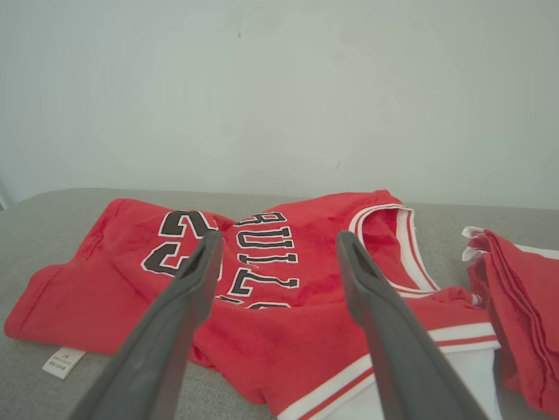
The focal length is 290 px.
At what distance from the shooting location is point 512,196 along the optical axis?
513mm

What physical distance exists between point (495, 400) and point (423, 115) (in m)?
0.443

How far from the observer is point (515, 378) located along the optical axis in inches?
6.57

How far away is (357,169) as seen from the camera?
56.9 centimetres

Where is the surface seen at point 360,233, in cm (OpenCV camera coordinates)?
(8.3, 2.4, 29.0)

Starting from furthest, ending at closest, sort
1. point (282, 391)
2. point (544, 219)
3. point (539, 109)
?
point (539, 109)
point (544, 219)
point (282, 391)

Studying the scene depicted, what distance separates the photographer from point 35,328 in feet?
0.796

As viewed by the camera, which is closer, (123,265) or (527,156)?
(123,265)

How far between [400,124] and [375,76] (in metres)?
0.097

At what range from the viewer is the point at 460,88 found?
456 mm

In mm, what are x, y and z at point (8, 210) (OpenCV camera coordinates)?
(-489, 1, 510)

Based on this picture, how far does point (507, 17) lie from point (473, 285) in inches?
16.58

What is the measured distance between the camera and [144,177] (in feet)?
2.359

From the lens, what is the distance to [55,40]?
1.972 ft

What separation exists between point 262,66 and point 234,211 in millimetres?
286

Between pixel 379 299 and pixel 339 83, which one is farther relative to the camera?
pixel 339 83

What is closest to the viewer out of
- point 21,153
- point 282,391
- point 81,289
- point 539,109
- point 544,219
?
point 282,391

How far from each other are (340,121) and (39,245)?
0.505m

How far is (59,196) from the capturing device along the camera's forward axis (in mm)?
542

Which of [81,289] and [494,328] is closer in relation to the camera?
[494,328]

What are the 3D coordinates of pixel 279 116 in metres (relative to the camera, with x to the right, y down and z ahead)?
(0.001, -0.183, 0.557)

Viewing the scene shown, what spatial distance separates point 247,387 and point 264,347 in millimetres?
27

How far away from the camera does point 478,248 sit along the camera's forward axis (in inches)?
9.31
